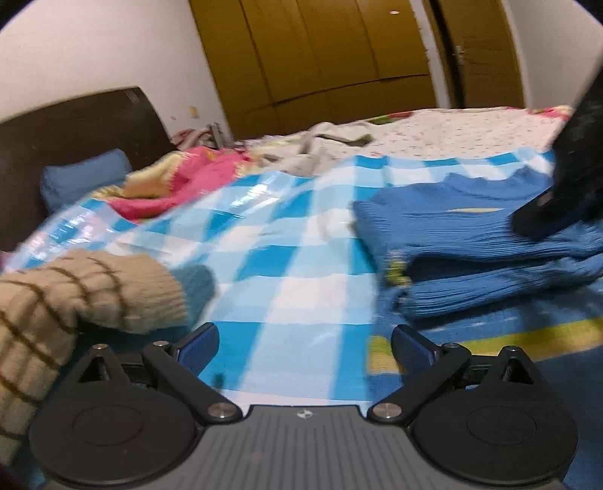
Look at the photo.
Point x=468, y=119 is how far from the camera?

about 0.69 meters

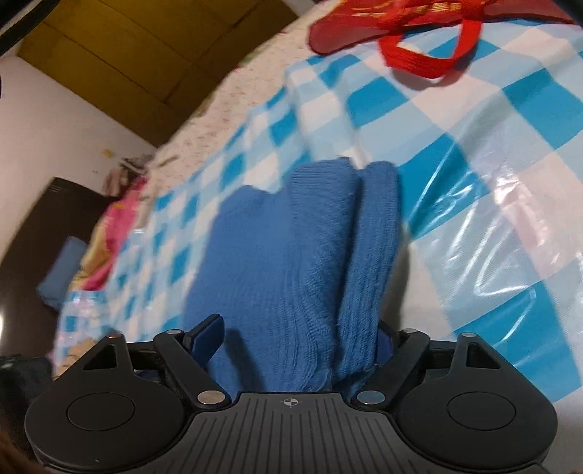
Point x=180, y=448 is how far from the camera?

about 0.04 meters

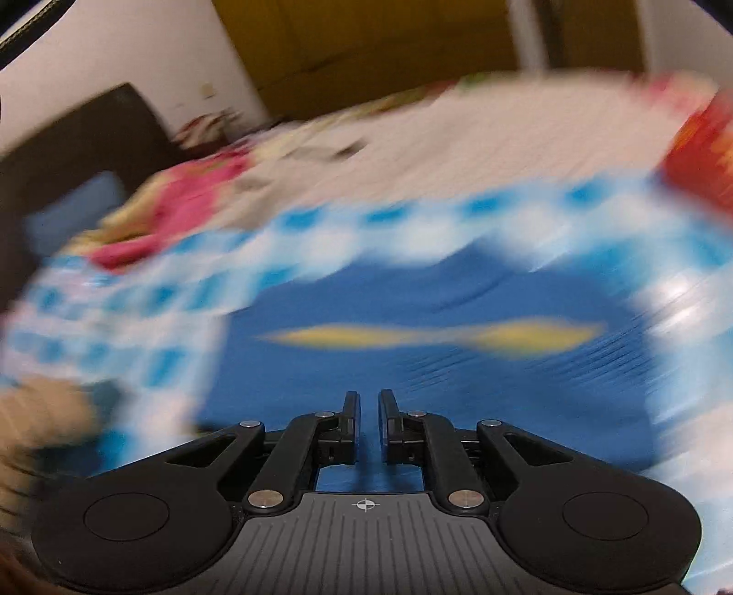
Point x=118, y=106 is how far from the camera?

about 0.89 meters

